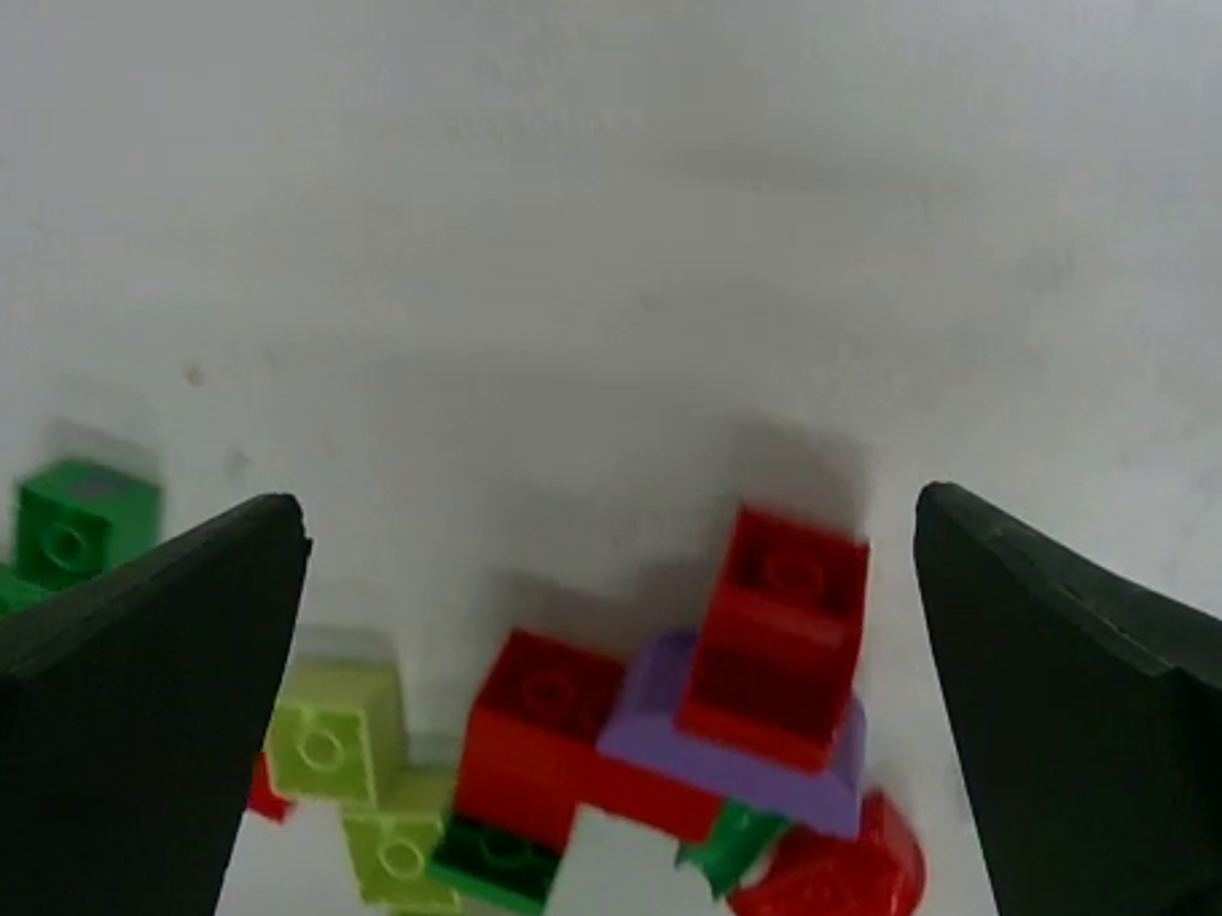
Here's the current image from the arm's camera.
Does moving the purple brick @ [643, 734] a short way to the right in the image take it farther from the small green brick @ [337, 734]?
yes
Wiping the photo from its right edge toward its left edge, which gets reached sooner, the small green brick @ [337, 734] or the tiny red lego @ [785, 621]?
the tiny red lego
